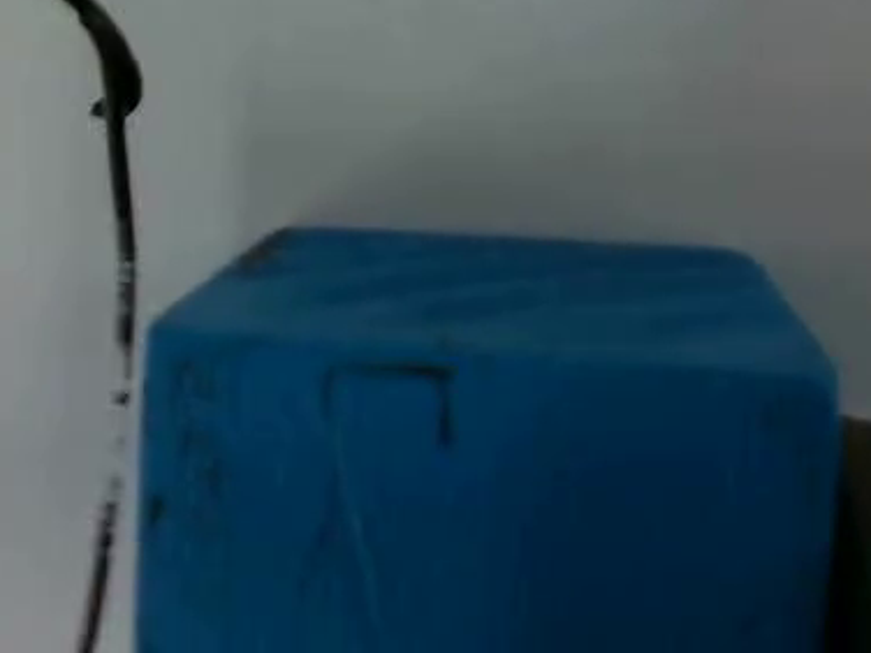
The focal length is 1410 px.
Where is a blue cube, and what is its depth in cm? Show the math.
Location: (489, 443)
Endpoints: (142, 441), (839, 441)
Size in pixels = 839 - 142 = 697 px
Real size: about 4.9 cm
Distance from the camera = focal length * real size / size in pixels = 1410 * 4.9 / 697 = 9.9 cm
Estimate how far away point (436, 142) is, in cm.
15.0
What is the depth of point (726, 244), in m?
0.145
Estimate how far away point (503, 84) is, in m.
0.148
